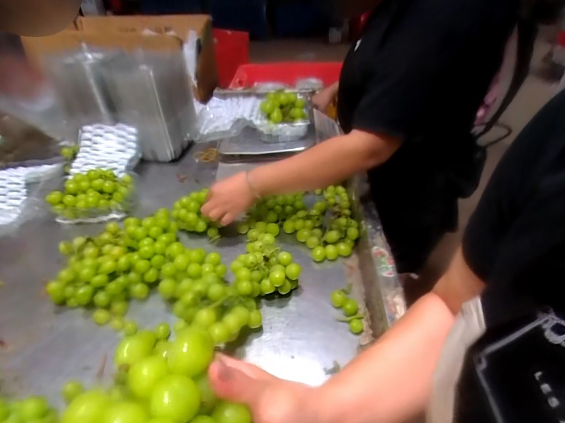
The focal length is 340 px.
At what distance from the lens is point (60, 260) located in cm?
75.6

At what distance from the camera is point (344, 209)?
30.30 inches

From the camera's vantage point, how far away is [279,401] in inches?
9.09

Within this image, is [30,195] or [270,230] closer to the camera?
[270,230]

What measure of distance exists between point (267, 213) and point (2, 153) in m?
0.942

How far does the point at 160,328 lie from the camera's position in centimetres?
55.3

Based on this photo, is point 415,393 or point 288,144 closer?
point 415,393

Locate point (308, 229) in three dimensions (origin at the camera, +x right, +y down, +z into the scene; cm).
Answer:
(5.4, 3.7, 70.3)

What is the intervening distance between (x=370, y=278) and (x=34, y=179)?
825 mm

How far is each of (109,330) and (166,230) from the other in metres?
0.196

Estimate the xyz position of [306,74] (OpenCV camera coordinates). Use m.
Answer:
(0.106, -0.614, 1.504)

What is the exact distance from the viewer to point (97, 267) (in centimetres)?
62.6

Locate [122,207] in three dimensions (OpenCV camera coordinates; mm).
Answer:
(-352, -10, 745)

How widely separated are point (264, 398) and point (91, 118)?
818 mm

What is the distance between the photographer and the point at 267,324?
562mm

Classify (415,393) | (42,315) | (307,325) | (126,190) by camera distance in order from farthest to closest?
(126,190) > (42,315) > (307,325) > (415,393)

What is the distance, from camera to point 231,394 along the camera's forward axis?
21.3cm

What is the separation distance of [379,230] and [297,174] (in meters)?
0.183

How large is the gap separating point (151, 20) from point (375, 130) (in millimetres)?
1119

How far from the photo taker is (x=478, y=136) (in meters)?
0.651

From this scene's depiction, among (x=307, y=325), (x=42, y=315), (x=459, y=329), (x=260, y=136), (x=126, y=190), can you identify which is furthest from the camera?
(x=260, y=136)

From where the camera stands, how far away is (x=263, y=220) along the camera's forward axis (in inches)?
29.62

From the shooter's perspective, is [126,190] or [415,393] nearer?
[415,393]
